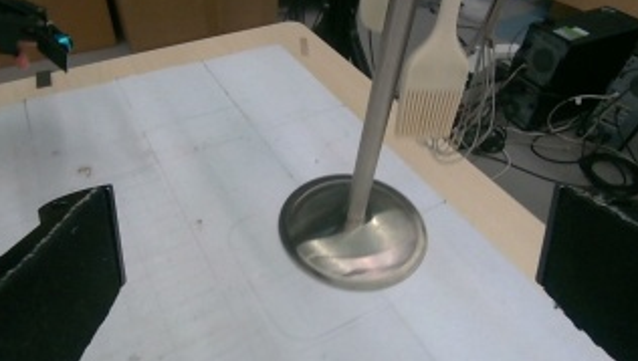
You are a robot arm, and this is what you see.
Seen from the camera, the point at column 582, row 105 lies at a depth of 159 cm.
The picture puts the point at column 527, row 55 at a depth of 159 cm.
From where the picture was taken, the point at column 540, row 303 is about 40 cm away.
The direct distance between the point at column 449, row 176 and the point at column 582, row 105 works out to 133 cm.
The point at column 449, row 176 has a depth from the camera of 52 cm.
